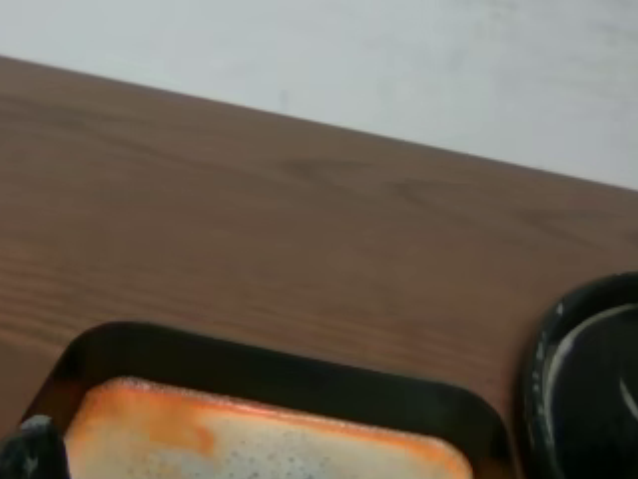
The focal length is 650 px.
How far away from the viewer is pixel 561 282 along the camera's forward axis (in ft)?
1.501

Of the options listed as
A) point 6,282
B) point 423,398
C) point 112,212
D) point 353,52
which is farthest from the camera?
point 353,52

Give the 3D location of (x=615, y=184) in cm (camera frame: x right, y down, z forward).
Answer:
(29.0, -5.4, 62.1)

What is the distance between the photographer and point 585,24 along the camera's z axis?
0.544 metres

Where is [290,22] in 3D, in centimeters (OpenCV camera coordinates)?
(-2.5, -19.0, 56.5)

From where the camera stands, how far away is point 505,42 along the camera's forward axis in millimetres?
557

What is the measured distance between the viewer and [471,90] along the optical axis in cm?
58.3

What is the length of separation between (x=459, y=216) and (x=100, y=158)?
277mm

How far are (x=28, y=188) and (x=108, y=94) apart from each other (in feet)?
0.565

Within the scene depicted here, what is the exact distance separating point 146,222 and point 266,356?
172mm

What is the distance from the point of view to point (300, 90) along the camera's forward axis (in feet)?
1.960

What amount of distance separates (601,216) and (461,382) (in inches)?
11.23

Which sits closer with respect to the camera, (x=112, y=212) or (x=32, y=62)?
(x=112, y=212)

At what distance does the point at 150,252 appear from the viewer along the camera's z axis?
0.400 meters

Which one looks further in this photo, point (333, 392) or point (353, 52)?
point (353, 52)

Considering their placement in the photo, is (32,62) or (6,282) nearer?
(6,282)

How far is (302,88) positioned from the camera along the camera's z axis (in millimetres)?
596

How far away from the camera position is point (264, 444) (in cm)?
28.3

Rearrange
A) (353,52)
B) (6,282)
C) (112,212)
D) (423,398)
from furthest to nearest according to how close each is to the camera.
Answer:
1. (353,52)
2. (112,212)
3. (6,282)
4. (423,398)

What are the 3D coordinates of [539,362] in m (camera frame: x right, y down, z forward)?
(0.123, 0.068, 0.357)

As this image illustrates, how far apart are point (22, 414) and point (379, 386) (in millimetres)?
156

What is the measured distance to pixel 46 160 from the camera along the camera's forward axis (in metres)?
0.469

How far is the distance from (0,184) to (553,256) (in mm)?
394
